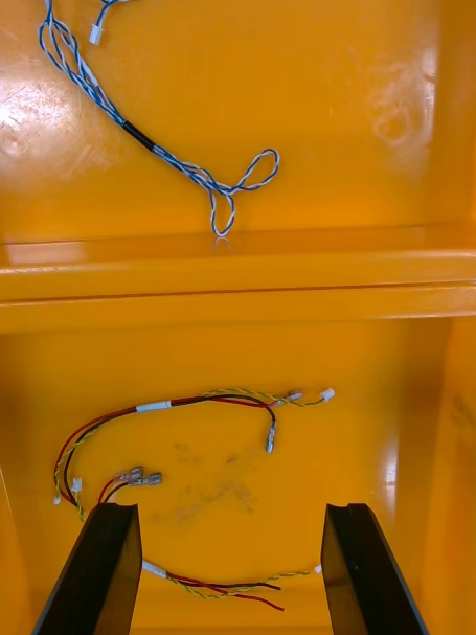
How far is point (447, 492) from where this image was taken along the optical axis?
0.27 m

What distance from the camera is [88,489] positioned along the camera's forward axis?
0.29m

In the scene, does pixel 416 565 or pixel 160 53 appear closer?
pixel 160 53

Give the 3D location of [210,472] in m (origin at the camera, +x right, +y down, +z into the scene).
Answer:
(-0.019, 0.106, 0.282)

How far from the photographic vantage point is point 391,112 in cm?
21.9

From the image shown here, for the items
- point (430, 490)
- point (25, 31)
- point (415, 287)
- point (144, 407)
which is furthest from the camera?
point (430, 490)

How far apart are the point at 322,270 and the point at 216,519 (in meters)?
0.21

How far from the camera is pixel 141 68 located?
21.2 cm

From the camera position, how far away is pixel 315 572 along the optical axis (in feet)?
1.01

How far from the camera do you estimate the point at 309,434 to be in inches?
10.77

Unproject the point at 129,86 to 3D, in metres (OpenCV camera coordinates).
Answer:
(-0.057, -0.122, 0.214)

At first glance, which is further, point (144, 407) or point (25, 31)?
point (144, 407)

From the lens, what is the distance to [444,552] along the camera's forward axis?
0.911 ft

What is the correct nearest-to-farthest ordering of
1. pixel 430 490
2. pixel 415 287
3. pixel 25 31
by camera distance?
pixel 415 287
pixel 25 31
pixel 430 490

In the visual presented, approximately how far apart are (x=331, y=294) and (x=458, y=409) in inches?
5.22

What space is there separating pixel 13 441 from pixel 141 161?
0.20 metres

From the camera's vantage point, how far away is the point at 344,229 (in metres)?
0.24

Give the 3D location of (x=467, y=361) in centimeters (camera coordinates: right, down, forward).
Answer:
(13.4, 2.6, 24.1)

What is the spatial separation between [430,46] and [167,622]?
1.399 feet

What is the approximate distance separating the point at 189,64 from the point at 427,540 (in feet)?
1.14

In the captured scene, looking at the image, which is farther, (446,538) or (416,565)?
(416,565)

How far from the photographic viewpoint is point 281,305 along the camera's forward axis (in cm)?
18.4

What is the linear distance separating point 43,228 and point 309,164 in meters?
0.15
